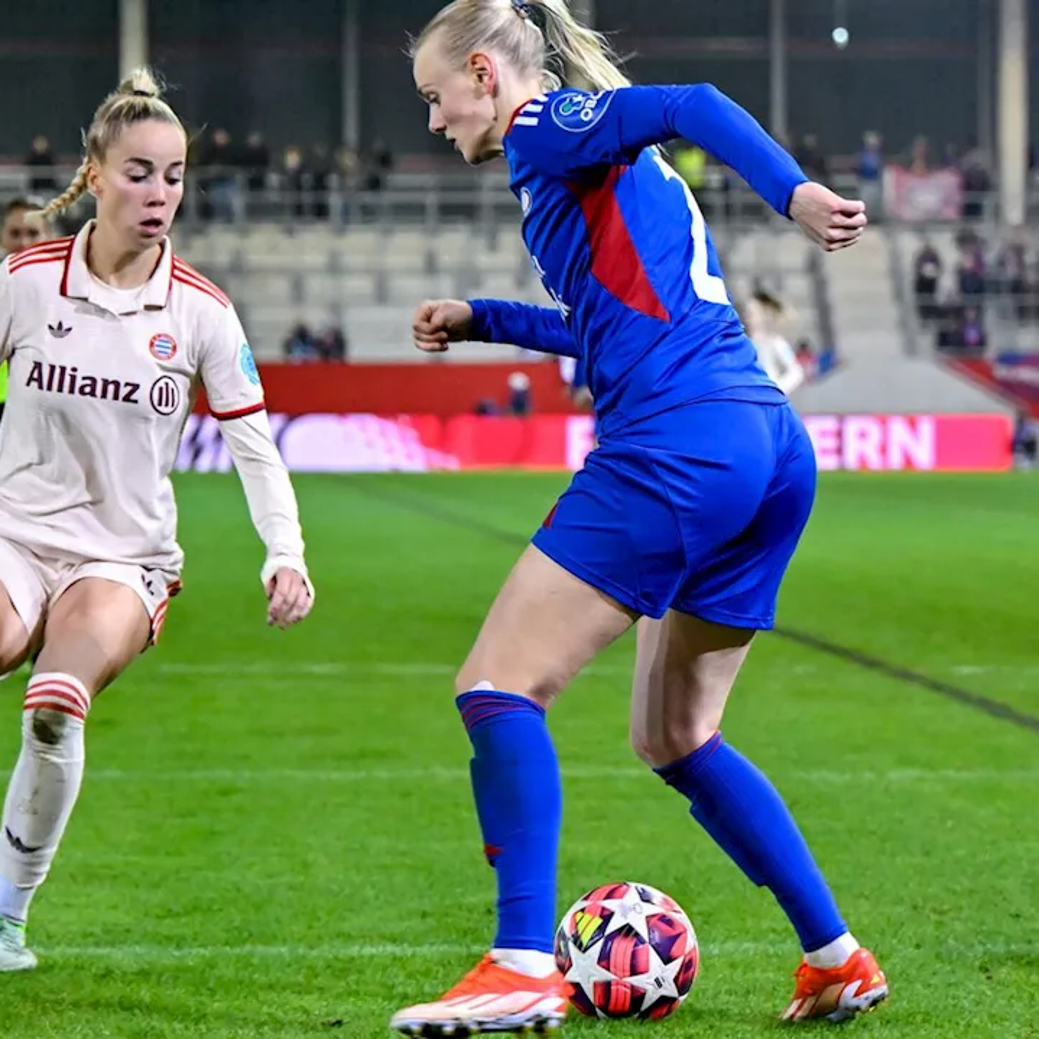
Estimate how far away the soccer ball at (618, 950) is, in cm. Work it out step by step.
Edge pixels: (555, 950), (699, 950)
Real span ~ 30.2 cm
Span in pixels = 699 - 555 = 144 px
Focal length ~ 4430 px
Distance = focal length * real span / span in pixels = 4430 * 30.2 / 144 = 929.1 cm
